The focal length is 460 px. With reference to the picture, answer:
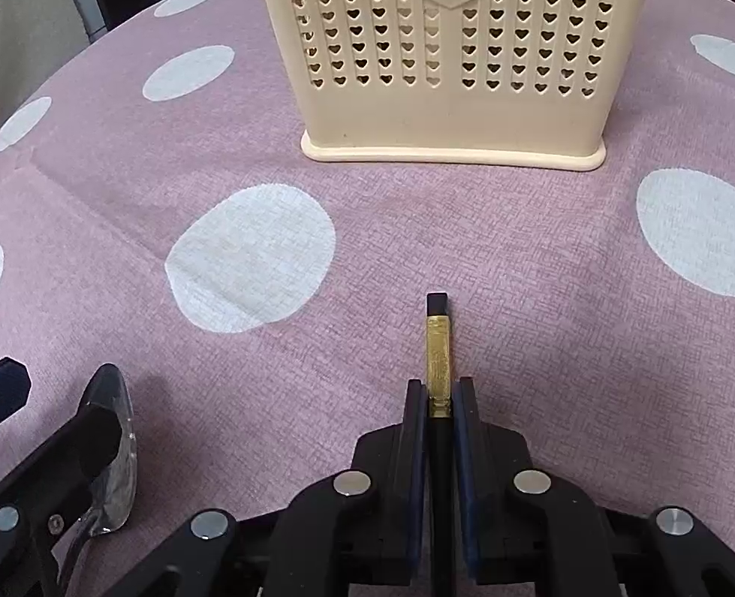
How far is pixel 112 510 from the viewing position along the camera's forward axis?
0.383 feet

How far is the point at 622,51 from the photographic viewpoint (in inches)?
4.91

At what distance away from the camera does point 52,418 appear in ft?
0.477

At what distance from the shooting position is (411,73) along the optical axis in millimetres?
153

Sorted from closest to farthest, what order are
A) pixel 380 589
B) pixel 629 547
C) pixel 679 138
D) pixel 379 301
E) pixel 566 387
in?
pixel 629 547
pixel 380 589
pixel 566 387
pixel 379 301
pixel 679 138

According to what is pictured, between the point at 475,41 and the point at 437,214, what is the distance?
0.212 ft

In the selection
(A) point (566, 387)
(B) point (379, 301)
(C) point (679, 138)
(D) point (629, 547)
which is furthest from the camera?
(C) point (679, 138)

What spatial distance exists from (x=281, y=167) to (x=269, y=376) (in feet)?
0.318

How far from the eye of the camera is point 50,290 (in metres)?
0.181

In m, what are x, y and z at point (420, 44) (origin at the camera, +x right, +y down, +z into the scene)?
(0.016, -0.087, 0.141)

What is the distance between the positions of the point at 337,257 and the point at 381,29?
0.082 metres

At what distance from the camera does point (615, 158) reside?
0.172 meters

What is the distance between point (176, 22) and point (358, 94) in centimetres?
30.1

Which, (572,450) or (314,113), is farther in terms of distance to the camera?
(314,113)

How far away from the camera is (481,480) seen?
0.081m

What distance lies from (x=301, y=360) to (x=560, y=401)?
0.261ft

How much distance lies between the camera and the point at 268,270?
0.166 m

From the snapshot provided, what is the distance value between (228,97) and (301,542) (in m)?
0.241

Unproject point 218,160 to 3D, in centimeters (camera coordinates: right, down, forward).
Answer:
(-7.3, -6.4, 20.6)

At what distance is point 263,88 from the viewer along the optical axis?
23.8 cm

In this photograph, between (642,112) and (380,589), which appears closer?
(380,589)

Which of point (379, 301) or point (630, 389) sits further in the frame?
point (379, 301)

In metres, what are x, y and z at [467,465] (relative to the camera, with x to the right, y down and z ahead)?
(0.019, 0.033, 0.086)
